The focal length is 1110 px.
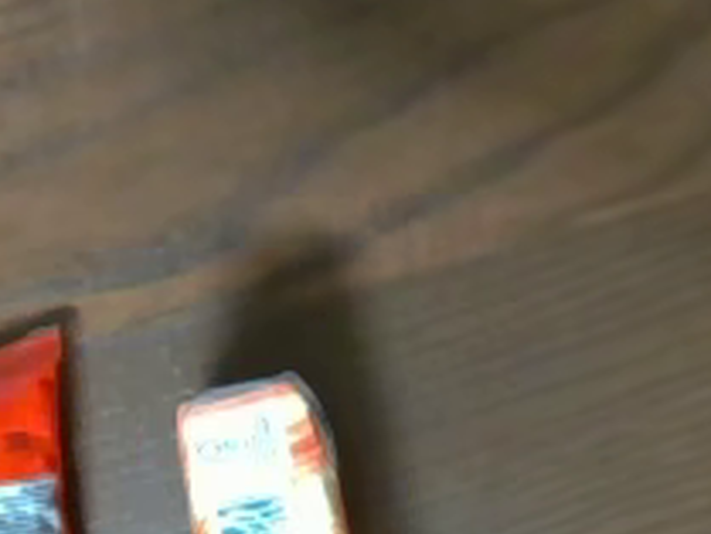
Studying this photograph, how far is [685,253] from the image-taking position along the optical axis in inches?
10.26

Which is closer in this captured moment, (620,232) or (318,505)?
(318,505)

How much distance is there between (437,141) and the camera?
261 mm

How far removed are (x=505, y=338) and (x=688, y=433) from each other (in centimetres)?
4.8

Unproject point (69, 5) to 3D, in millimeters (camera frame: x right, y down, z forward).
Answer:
(-67, -61, 261)

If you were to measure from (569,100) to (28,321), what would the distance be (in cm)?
13.6

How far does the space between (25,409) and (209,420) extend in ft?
0.18

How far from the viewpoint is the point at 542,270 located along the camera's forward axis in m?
0.26

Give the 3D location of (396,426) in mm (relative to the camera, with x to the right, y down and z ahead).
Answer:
(9, 37, 256)

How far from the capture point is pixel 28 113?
0.26 m

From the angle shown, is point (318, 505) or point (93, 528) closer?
point (318, 505)

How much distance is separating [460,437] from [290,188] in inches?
2.75

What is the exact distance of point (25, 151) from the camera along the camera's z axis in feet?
0.85

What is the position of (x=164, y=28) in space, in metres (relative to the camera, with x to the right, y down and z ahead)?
(-0.045, -0.055, 0.262)

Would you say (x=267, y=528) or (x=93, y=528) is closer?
(x=267, y=528)

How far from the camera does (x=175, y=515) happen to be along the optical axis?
253mm

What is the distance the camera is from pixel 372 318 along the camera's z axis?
0.26m

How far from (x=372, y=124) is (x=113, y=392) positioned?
87 mm

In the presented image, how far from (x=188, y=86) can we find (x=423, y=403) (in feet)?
0.30

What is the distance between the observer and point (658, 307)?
0.851ft

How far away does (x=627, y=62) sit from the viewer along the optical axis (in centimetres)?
26.3
